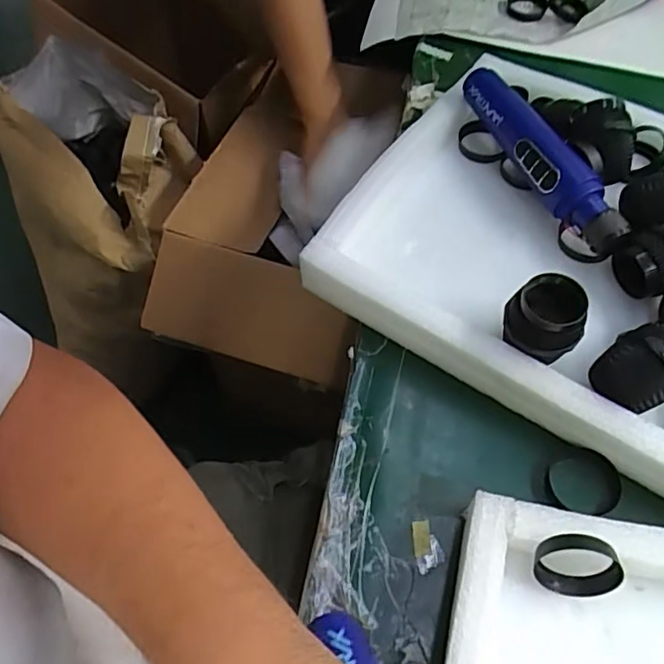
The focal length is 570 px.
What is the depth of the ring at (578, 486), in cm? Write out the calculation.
Edge pixels: (545, 482), (621, 482)
True size ≈ 4.9 cm
Apparent size = 621 − 545 = 76 px
Distance = focal length × true size / apparent size = 570 × 4.9 / 76 = 36.8 cm
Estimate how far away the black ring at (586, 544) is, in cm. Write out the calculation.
Edge pixels: (533, 570), (623, 570)
True size ≈ 4.9 cm
Apparent size = 623 − 533 = 90 px
Distance = focal length × true size / apparent size = 570 × 4.9 / 90 = 31.0 cm
